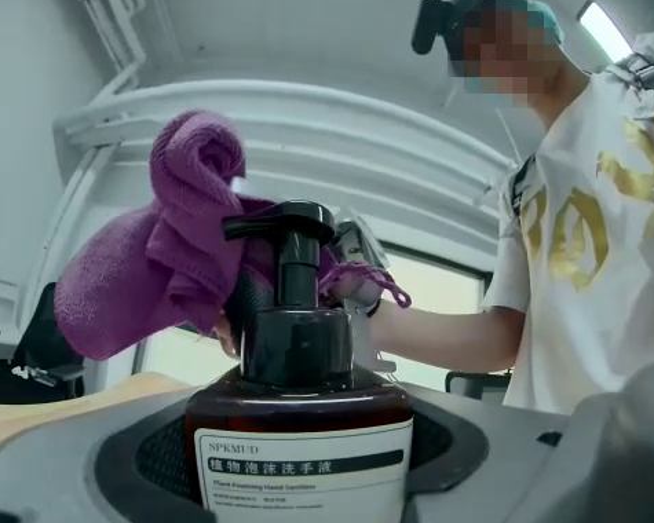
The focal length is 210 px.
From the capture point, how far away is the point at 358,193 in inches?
50.88

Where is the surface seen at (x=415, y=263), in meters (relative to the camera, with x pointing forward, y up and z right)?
(1.522, -0.009, 0.649)

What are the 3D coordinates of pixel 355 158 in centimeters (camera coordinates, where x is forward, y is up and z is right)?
(113.9, 57.6, 17.1)

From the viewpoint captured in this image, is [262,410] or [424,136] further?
[424,136]

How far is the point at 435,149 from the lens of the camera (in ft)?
3.233

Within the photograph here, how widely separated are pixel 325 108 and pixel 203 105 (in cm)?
63.4

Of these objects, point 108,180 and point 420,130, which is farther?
point 108,180

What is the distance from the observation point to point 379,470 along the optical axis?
0.065 m

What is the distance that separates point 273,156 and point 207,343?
50.73 inches

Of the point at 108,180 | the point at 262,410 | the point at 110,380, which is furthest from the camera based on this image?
the point at 108,180

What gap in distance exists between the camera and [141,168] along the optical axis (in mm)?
1150

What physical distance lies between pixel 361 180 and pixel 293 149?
1.466 feet

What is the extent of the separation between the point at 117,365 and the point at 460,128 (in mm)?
2285

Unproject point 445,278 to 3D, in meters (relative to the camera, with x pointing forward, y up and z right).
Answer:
(1.531, -0.117, 0.907)

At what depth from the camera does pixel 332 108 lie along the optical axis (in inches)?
34.08

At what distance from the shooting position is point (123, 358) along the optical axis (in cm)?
85.1

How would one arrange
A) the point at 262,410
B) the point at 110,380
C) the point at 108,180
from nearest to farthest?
the point at 262,410 < the point at 110,380 < the point at 108,180

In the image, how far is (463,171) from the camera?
104.2 centimetres

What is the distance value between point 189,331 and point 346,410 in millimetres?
1478

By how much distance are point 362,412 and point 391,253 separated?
151.4 cm

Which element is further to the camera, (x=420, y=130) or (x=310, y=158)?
(x=310, y=158)

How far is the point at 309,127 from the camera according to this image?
0.976 meters

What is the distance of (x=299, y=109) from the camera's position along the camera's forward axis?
906 mm
